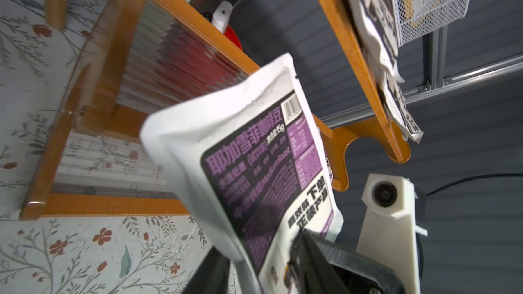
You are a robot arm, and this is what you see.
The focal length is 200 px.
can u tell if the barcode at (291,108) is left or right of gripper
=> The barcode at (291,108) is positioned to the gripper's right.
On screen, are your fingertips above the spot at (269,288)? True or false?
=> True.
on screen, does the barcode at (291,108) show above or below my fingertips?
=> The barcode at (291,108) appears above the fingertips in the photo.
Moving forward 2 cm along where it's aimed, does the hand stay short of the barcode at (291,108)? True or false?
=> true
